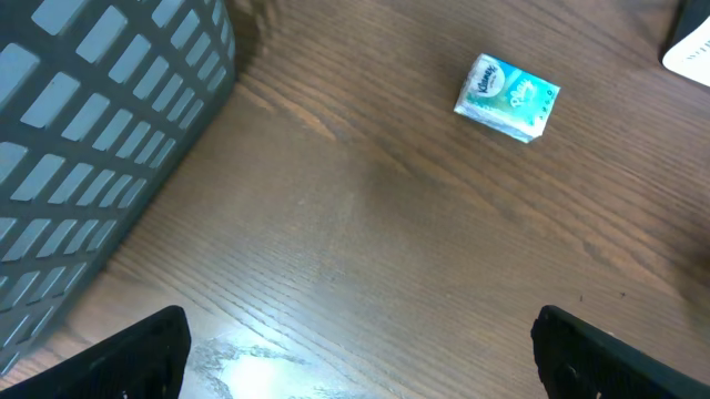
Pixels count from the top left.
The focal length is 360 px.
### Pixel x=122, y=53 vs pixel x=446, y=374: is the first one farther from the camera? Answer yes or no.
no

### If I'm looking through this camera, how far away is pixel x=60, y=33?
approx. 14.1 centimetres

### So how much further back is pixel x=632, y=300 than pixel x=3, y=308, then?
approx. 10.7 centimetres

